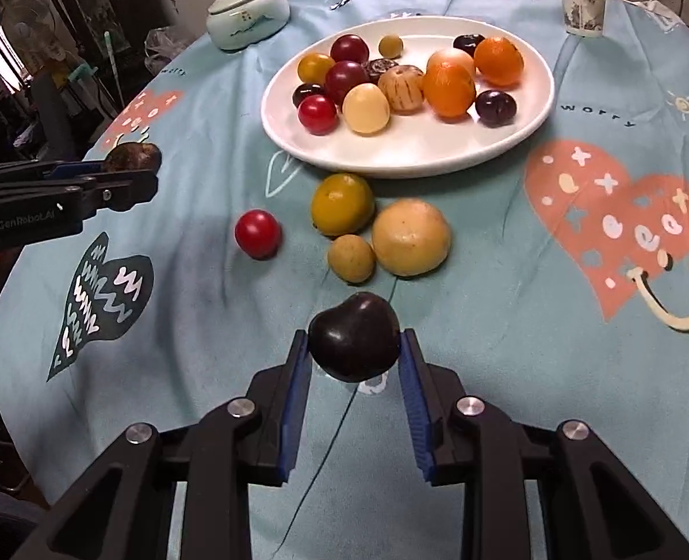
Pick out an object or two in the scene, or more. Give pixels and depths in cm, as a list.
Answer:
- counter [562, 393]: 15.3 cm
- white plate [534, 117]: 20.7 cm
- yellow-orange fruit [341, 203]: 21.0 cm
- dark plum [353, 345]: 11.1 cm
- red tomato [259, 232]: 22.7 cm
- pale round fruit [411, 237]: 18.8 cm

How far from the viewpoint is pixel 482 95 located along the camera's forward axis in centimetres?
22.6

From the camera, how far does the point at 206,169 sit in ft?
1.01

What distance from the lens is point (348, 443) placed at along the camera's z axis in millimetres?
172

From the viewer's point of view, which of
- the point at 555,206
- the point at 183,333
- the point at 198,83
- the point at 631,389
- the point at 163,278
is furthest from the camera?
the point at 198,83

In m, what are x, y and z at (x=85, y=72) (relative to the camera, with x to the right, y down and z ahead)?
(-1.311, -0.986, 1.170)

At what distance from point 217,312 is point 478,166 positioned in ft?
0.68

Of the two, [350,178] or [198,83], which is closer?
[350,178]

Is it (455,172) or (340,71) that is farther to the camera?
(340,71)

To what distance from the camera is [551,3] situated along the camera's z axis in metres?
0.33

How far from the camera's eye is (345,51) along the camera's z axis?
0.29m

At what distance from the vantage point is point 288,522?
155 millimetres

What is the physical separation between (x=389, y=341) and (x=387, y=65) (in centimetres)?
26.9

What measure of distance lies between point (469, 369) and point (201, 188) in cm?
26.4

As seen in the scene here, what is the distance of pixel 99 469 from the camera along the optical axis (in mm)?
52

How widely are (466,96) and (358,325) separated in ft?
0.68

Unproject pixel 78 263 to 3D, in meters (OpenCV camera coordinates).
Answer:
(-0.285, -0.011, 0.300)

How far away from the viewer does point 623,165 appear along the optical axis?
0.20m
